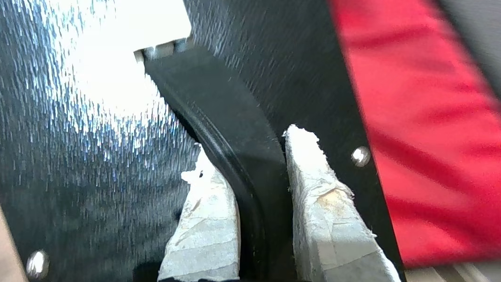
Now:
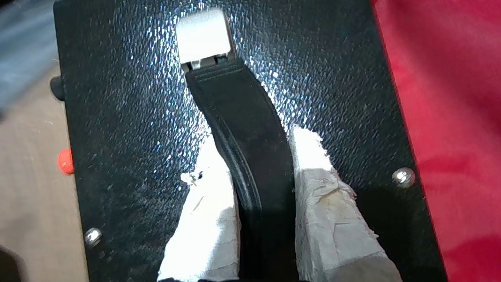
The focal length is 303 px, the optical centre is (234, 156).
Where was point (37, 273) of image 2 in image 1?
out of view
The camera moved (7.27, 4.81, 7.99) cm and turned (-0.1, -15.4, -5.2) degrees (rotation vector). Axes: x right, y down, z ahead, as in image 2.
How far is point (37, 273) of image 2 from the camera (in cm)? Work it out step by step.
In image 1: out of view, so can't triangulate
Estimated depth: about 49.3 cm
